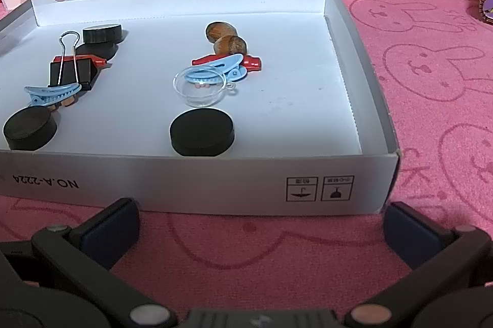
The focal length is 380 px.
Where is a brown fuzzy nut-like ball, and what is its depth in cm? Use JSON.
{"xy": [228, 44], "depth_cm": 25.2}
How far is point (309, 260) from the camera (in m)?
0.142
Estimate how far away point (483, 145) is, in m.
0.192
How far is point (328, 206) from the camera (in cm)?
15.2
